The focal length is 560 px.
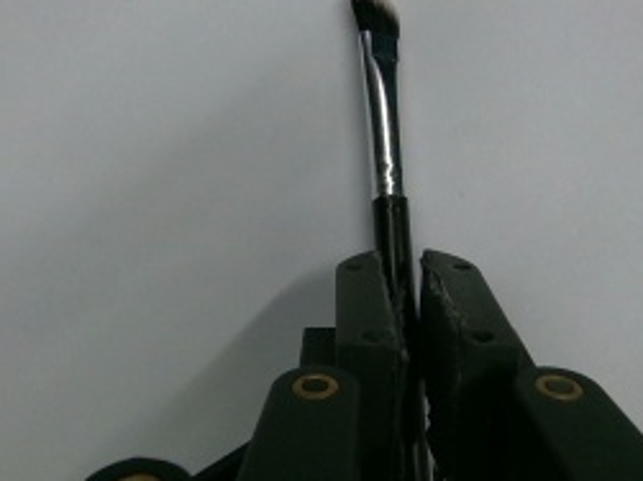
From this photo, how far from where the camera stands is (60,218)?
12.5 cm

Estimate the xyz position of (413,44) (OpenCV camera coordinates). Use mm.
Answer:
(22, -47, 134)

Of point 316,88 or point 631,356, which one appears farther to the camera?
point 316,88

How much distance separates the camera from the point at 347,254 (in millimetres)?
116

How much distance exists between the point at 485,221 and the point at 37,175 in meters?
0.100

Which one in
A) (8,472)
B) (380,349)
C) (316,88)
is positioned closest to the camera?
(380,349)

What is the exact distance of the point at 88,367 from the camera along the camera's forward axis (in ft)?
0.376

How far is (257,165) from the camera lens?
0.127m

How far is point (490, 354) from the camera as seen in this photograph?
0.230 ft

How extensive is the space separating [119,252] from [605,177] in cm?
10.9

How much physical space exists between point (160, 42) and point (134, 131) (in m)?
0.024

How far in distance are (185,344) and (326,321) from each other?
2.9 centimetres

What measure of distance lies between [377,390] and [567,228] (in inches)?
2.74

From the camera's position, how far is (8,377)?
0.377ft

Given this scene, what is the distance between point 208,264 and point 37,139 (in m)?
0.050

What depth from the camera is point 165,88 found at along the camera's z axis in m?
0.133

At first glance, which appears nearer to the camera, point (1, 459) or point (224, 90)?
point (1, 459)

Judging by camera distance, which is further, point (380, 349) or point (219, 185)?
point (219, 185)

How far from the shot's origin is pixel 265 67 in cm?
13.4

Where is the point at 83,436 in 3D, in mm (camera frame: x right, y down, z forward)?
(-47, 39, 111)

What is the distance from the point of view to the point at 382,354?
73 mm

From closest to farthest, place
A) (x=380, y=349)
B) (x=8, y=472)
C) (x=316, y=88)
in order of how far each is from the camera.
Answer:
1. (x=380, y=349)
2. (x=8, y=472)
3. (x=316, y=88)

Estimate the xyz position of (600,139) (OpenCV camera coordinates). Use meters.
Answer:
(0.064, -0.023, 0.125)
